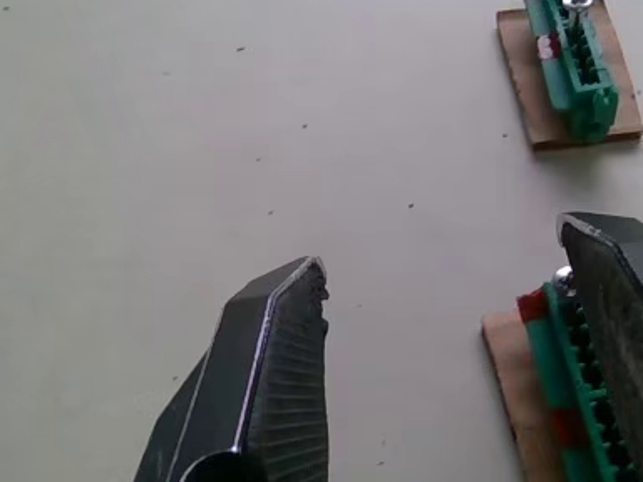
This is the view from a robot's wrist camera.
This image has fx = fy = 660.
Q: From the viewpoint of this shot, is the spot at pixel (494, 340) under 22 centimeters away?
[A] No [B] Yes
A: B
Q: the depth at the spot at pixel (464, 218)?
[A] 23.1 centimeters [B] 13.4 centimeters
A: B
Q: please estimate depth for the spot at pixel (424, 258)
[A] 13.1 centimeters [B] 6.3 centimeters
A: A
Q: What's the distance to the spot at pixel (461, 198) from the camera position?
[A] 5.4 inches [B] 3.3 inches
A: A
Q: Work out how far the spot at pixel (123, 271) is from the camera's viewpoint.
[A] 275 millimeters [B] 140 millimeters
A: B
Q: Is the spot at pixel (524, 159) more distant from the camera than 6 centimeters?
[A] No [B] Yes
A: B
